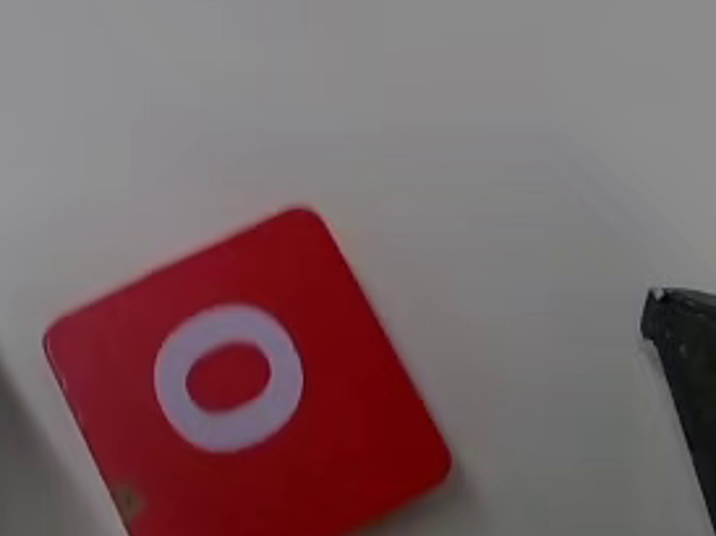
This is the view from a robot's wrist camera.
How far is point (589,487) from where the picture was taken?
10.9 cm.

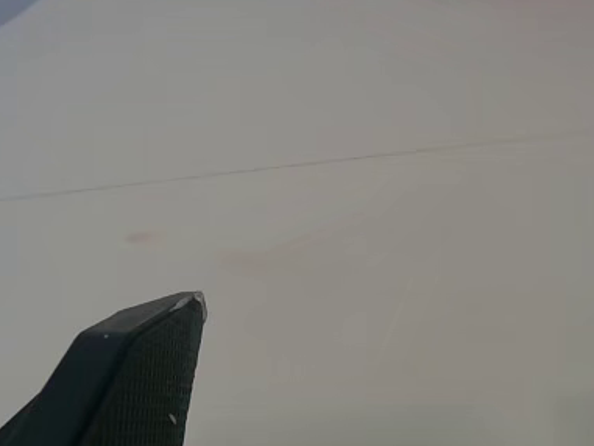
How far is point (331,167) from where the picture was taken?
26.8 cm.

